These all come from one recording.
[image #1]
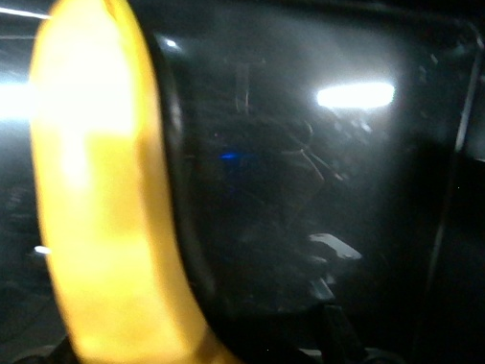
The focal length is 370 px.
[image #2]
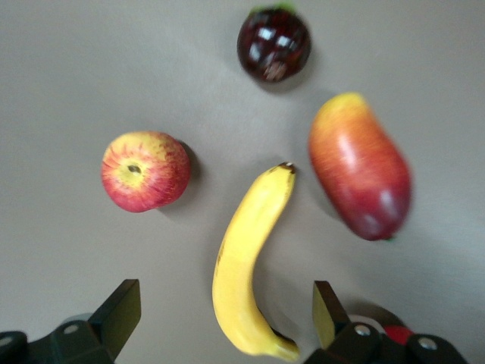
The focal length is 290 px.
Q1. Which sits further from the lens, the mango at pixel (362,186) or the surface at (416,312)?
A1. surface at (416,312)

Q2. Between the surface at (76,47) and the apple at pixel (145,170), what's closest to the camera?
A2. apple at pixel (145,170)

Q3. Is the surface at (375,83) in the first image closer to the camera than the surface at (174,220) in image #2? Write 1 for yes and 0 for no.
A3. 1

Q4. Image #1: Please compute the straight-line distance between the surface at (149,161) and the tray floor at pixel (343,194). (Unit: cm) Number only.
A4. 7.5

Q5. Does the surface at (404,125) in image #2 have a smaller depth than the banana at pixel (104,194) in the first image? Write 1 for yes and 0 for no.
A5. 0

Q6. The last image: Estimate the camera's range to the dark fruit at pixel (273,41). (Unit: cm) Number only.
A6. 22.6

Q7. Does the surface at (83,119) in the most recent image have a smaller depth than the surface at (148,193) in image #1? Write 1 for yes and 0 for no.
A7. 0

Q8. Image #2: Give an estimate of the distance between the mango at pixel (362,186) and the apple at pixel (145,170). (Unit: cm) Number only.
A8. 17.1

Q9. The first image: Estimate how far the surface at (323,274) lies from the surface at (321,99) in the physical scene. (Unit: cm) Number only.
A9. 6.8

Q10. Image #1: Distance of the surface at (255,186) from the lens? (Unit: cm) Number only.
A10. 14.2

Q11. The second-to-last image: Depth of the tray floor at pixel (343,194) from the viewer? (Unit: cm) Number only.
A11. 14.2

